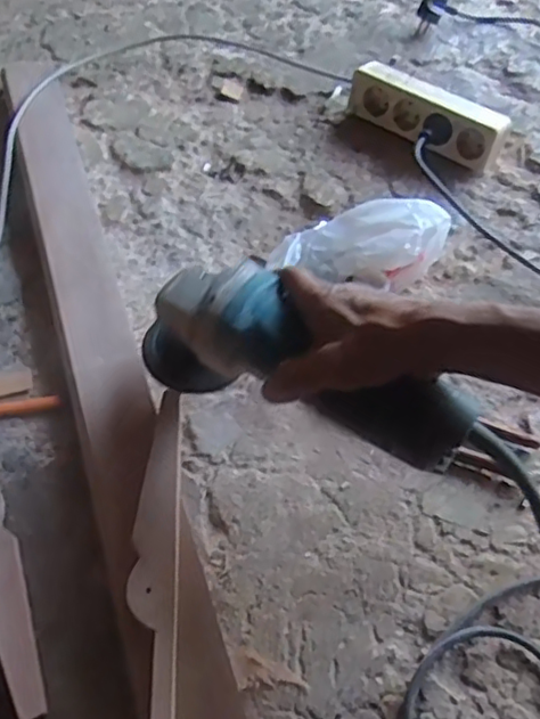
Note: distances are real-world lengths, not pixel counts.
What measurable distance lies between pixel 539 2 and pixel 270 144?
51.4cm

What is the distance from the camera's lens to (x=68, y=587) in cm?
52.0

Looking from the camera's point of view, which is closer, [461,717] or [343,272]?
[461,717]

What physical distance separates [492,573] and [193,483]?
25.4cm

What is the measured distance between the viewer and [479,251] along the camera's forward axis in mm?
769

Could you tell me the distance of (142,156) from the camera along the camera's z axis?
83.7cm

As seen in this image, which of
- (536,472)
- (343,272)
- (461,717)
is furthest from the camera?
(343,272)

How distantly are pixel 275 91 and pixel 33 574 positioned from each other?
2.275ft

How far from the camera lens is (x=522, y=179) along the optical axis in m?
0.84

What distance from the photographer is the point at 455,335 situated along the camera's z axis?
0.42 m

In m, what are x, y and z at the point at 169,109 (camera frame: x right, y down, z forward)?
(-0.131, -0.319, 0.903)

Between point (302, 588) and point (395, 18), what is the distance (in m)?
0.86

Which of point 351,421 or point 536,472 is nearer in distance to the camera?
point 351,421

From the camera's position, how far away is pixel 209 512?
56.4 cm

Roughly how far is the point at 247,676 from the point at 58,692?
0.442 ft

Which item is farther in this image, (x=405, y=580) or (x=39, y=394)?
(x=39, y=394)

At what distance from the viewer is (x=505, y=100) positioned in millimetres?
926

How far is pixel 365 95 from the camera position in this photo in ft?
2.88

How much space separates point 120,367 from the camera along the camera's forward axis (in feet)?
2.02

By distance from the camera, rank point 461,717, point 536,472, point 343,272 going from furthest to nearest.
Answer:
1. point 343,272
2. point 536,472
3. point 461,717

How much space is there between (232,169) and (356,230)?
0.683 feet

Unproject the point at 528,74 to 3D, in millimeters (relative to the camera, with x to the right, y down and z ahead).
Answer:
(348, -382, 962)

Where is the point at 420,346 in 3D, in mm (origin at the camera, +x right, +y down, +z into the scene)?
(94, -7, 434)
